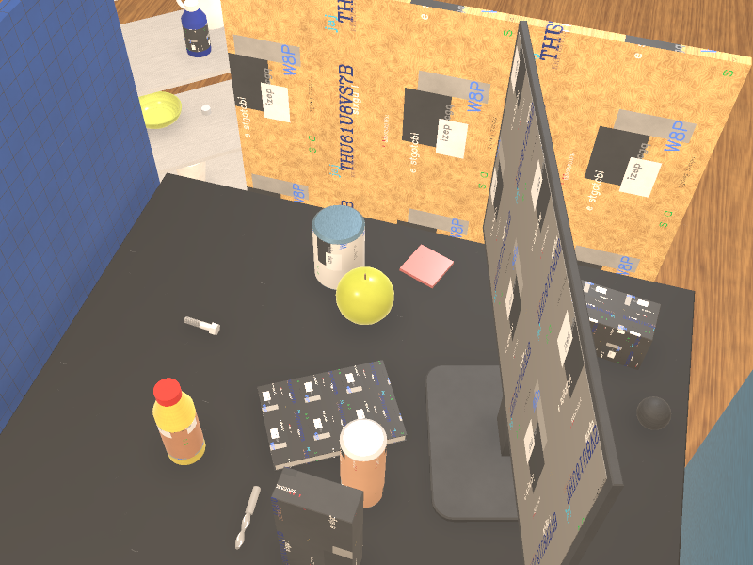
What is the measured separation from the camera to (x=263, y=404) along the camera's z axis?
3.553ft

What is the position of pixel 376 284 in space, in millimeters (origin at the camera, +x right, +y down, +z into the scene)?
(1, 3, 1138)

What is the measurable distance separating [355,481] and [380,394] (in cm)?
16.6

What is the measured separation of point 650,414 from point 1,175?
85.2 centimetres

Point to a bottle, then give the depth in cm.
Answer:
[178,423], 96.8 cm

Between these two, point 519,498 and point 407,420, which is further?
point 407,420

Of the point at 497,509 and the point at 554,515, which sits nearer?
the point at 554,515

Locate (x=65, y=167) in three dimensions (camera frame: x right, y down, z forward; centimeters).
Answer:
(-41.8, -15.5, 111.8)

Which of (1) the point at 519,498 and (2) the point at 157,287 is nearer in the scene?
(1) the point at 519,498

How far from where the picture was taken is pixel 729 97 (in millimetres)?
1314

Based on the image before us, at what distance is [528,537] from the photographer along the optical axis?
2.735ft

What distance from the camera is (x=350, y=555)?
0.88 metres

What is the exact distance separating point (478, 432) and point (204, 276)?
465mm

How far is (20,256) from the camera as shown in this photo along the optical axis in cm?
106.4

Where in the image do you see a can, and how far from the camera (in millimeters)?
(337, 243), 1139 millimeters

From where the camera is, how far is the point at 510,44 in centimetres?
135.2

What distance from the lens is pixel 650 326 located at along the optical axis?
110.4 cm

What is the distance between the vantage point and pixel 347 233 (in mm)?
1147

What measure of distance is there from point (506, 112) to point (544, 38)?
0.42 meters
